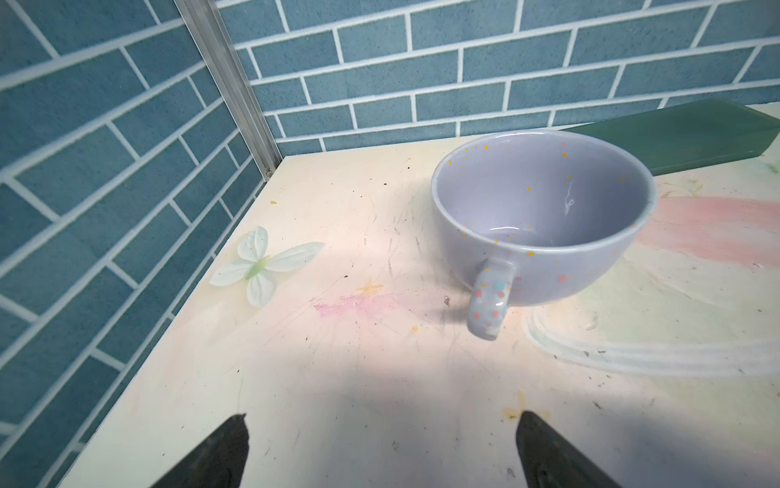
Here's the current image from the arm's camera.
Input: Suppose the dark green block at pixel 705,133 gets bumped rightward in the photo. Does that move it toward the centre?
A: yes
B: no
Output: B
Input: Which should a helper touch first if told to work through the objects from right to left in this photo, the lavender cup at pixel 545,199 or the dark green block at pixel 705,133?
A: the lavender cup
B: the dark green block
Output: B
